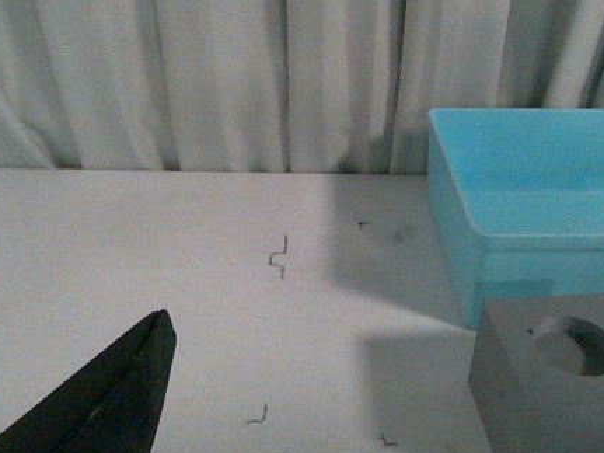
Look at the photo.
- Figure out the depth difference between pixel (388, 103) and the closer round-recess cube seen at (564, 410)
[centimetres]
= 32.2
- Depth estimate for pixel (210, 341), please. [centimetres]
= 46.1
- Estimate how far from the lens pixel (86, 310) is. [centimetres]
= 49.7
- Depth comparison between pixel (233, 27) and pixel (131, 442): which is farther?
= pixel (233, 27)
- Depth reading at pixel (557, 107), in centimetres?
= 60.4
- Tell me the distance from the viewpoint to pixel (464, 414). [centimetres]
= 39.2
